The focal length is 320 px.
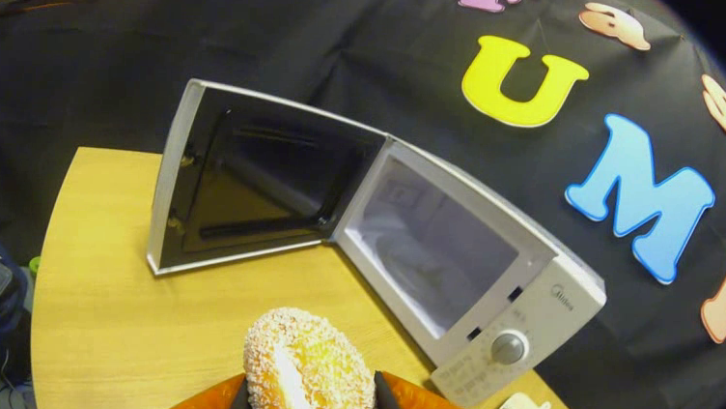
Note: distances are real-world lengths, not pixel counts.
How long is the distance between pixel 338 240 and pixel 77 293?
0.427 meters

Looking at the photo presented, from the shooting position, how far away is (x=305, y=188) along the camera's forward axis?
433 mm

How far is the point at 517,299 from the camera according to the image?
28.2cm

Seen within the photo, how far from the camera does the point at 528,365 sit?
25.0cm

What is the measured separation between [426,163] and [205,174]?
28.9 centimetres

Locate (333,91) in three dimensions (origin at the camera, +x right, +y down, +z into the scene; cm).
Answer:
(-8.9, -46.3, 104.2)

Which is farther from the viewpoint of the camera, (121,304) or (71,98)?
(71,98)

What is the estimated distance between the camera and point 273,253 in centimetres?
45.6

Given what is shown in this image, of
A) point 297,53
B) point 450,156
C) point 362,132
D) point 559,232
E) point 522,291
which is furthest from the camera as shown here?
point 297,53

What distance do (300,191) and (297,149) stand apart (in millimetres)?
84

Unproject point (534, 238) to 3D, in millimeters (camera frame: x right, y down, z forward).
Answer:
(190, 33, 301)

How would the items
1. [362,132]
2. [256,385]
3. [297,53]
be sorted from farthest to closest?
[297,53] → [362,132] → [256,385]

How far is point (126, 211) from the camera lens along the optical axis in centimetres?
36.6

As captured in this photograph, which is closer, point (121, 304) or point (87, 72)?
point (121, 304)

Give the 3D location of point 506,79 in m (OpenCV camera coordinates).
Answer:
(0.407, -0.402, 0.734)

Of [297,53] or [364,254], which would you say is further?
[297,53]

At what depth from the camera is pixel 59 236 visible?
0.815 feet

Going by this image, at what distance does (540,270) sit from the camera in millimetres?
289

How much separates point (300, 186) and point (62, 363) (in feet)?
1.235

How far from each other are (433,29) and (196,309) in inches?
43.48

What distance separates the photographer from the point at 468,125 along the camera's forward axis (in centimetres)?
80.3

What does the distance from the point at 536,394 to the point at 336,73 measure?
1188 millimetres

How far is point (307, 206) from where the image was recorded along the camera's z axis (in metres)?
0.469
